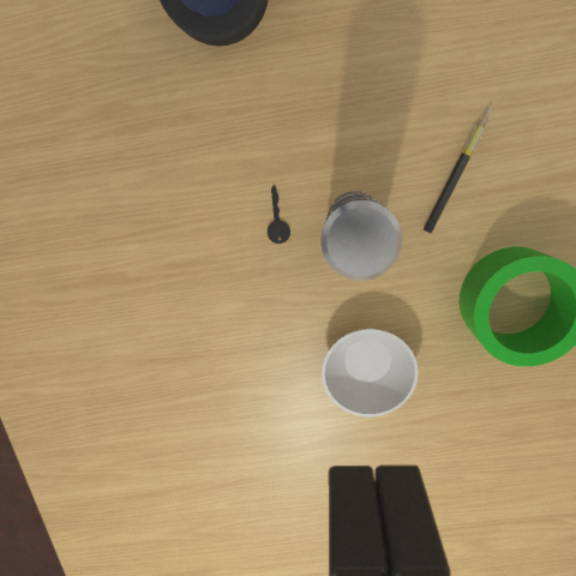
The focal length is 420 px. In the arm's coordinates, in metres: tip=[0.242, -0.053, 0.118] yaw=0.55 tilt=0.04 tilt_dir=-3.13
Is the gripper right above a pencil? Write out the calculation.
Pencil: at (456, 173)
Going straight down, the gripper lands at: (352, 278)
Gap right in the picture: about 0.096 m
Gap up in the picture: about 0.067 m
Picture right, in the arm's axes = (cos(yaw), sin(yaw)) = (cos(0.55), sin(0.55)) = (0.853, 0.523)
Picture up, in the arm's axes = (-sin(yaw), cos(yaw)) = (-0.523, 0.853)
Move = gap right * picture right + gap up * picture up = 0.096 * (0.853, 0.523) + 0.067 * (-0.523, 0.853) = (0.047, 0.107) m
New position = tip + move = (0.242, -0.053) + (0.047, 0.107) = (0.289, 0.054) m
Length of the move = sqrt(0.047^2 + 0.107^2) = 0.117 m
Lined up (within 0.02 m)? 0.117 >= 0.02, so no
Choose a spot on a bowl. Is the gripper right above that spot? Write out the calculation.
Bowl: at (370, 372)
Going straight down, the gripper lands at: (352, 278)
Gap right in the picture: about 0.023 m
Gap up in the picture: about -0.133 m
Picture right, in the arm's axes = (cos(yaw), sin(yaw)) = (cos(0.55), sin(0.55)) = (0.853, 0.523)
Picture up, in the arm's axes = (-sin(yaw), cos(yaw)) = (-0.523, 0.853)
Move = gap right * picture right + gap up * picture up = 0.023 * (0.853, 0.523) + (-0.133) * (-0.523, 0.853) = (0.089, -0.101) m
New position = tip + move = (0.242, -0.053) + (0.089, -0.101) = (0.331, -0.154) m
Length of the move = sqrt(0.089^2 + (-0.101)^2) = 0.135 m
Lined up (within 0.02 m)? 0.135 >= 0.02, so no
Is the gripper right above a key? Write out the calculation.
Key: at (277, 225)
Going straight down, the gripper lands at: (352, 278)
Gap right in the picture: about -0.067 m
Gap up in the picture: about 0.020 m
Picture right, in the arm's axes = (cos(yaw), sin(yaw)) = (cos(0.55), sin(0.55)) = (0.853, 0.523)
Picture up, in the arm's axes = (-sin(yaw), cos(yaw)) = (-0.523, 0.853)
Move = gap right * picture right + gap up * picture up = -0.067 * (0.853, 0.523) + 0.020 * (-0.523, 0.853) = (-0.068, -0.018) m
New position = tip + move = (0.242, -0.053) + (-0.068, -0.018) = (0.174, -0.071) m
Length of the move = sqrt((-0.068)^2 + (-0.018)^2) = 0.070 m
Lined up (within 0.02 m)? 0.070 >= 0.02, so no
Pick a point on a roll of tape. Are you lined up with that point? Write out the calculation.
Roll of tape: at (551, 327)
Going straight down, the gripper lands at: (352, 278)
Gap right in the picture: about 0.192 m
Gap up in the picture: about -0.074 m
Picture right, in the arm's axes = (cos(yaw), sin(yaw)) = (cos(0.55), sin(0.55)) = (0.853, 0.523)
Picture up, in the arm's axes = (-sin(yaw), cos(yaw)) = (-0.523, 0.853)
Move = gap right * picture right + gap up * picture up = 0.192 * (0.853, 0.523) + (-0.074) * (-0.523, 0.853) = (0.202, 0.037) m
New position = tip + move = (0.242, -0.053) + (0.202, 0.037) = (0.444, -0.016) m
Length of the move = sqrt(0.202^2 + 0.037^2) = 0.205 m
Lined up (within 0.02 m)? 0.205 >= 0.02, so no
